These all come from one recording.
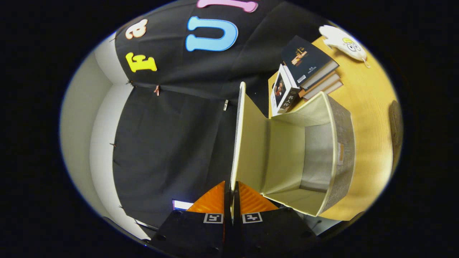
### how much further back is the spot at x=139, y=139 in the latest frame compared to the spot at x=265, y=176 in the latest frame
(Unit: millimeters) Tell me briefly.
Something like 559 millimeters.

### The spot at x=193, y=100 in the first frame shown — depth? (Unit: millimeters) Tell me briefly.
I'd say 1011 millimeters.

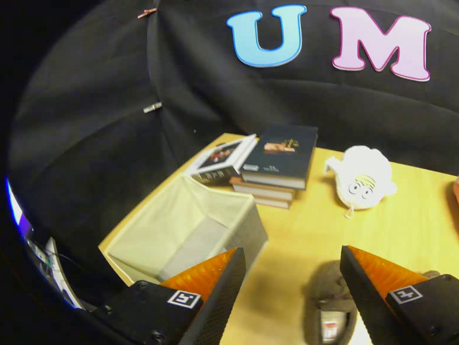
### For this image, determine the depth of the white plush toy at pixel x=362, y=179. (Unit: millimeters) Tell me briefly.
It's roughly 368 millimeters from the lens.

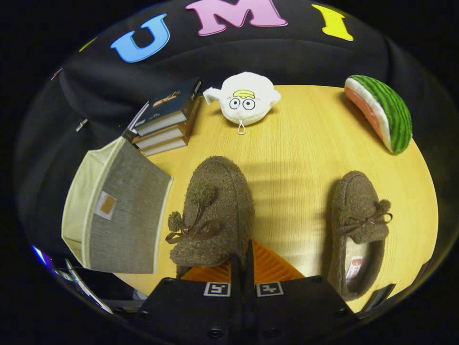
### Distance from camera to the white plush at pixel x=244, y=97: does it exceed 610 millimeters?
nope

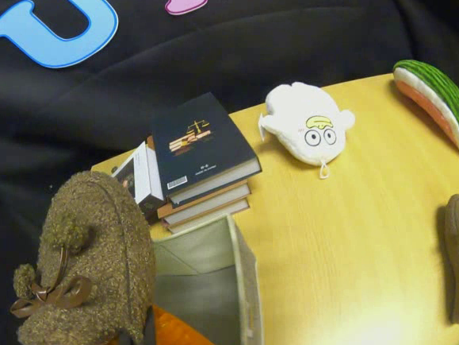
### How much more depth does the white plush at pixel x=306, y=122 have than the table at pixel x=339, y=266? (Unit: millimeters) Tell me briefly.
Just about 99 millimeters.

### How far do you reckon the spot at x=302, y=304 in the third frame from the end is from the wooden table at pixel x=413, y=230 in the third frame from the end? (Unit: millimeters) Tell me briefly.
Estimated: 330 millimeters.

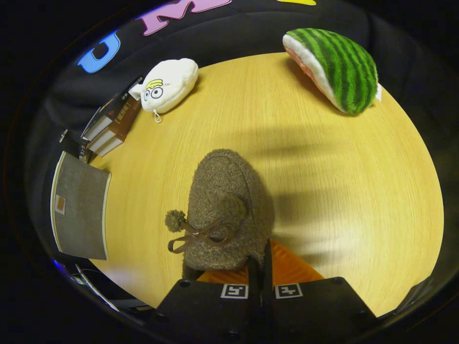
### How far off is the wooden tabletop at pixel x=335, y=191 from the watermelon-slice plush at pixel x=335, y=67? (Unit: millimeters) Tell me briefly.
Roughly 191 millimeters.

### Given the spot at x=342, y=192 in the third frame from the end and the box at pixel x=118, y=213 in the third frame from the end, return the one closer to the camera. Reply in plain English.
The spot at x=342, y=192 in the third frame from the end, by the look of it.

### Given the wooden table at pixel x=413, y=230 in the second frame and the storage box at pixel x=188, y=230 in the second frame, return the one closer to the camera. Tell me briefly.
The wooden table, it seems.

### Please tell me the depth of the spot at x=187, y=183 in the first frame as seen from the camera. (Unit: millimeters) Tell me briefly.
Around 842 millimeters.

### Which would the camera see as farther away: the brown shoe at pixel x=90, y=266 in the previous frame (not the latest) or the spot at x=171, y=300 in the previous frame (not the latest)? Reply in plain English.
Farther: the spot at x=171, y=300 in the previous frame (not the latest)

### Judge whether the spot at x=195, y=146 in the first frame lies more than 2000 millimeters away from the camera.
nope

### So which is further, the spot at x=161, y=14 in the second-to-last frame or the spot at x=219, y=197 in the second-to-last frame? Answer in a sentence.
That would be the spot at x=161, y=14 in the second-to-last frame.

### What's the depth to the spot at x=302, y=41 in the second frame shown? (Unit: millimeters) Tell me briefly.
507 millimeters from the camera.

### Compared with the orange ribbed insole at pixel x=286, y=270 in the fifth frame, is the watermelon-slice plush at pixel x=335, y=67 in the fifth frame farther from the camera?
yep

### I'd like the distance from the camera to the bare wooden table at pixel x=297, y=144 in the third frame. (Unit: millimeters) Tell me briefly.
Maybe 329 millimeters.

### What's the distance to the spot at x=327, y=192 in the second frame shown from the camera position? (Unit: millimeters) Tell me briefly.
Roughly 491 millimeters.

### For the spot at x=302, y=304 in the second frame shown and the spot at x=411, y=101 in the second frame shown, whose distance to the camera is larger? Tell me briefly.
the spot at x=411, y=101 in the second frame shown

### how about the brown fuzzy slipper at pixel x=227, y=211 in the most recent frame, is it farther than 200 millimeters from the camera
nope

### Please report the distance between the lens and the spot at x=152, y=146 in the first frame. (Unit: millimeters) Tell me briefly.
About 837 millimeters.

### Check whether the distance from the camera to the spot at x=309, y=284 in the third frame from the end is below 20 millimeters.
nope

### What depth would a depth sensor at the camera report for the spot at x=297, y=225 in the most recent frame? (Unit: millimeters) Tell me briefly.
Depth: 161 millimeters.

